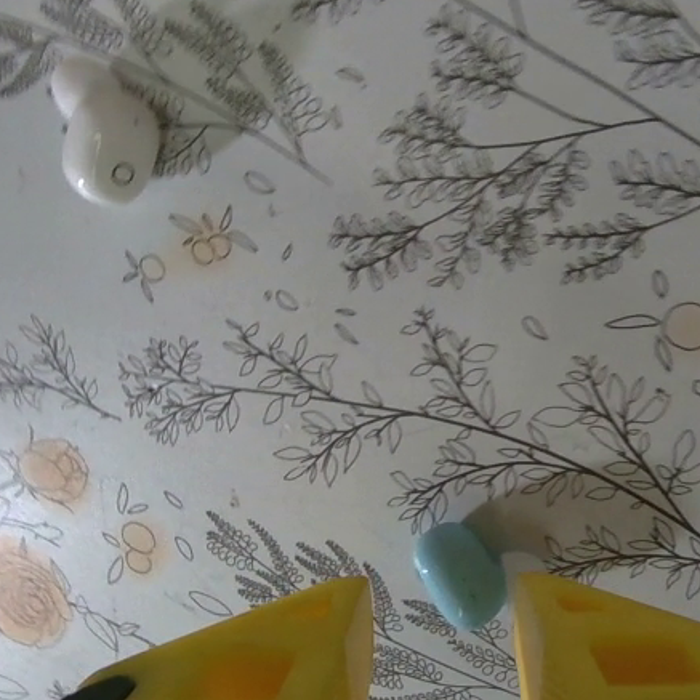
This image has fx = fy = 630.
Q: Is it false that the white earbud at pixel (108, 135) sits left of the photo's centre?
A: no
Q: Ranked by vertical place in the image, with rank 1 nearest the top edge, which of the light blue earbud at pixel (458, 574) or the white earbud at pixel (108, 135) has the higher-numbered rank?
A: the light blue earbud
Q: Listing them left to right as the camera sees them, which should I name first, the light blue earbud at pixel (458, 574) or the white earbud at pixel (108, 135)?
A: the white earbud
